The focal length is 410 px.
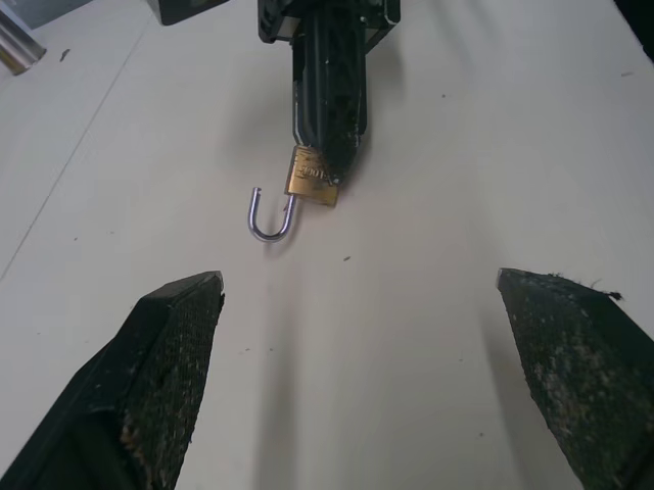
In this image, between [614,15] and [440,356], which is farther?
[614,15]

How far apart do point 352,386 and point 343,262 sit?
0.161 ft

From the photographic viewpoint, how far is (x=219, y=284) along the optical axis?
103 mm

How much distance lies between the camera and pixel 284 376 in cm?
14.9

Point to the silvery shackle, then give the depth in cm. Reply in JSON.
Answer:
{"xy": [267, 216], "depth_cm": 19.3}

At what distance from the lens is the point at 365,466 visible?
0.403 ft

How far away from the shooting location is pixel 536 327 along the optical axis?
84 mm

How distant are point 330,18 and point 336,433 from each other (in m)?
0.155

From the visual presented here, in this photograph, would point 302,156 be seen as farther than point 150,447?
Yes

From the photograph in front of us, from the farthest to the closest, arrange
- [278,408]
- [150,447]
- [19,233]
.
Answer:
[19,233] → [278,408] → [150,447]

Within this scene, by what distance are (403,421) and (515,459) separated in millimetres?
33

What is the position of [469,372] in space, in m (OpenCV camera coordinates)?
(0.044, 0.039, 0.124)

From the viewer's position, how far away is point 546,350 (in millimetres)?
80

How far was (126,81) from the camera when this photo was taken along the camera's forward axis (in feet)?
1.187

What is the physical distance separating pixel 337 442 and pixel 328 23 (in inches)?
6.12

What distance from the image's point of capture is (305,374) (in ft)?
0.481

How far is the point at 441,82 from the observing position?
19.3cm

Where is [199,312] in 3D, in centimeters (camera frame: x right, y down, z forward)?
(-2.8, 1.5, 8.8)
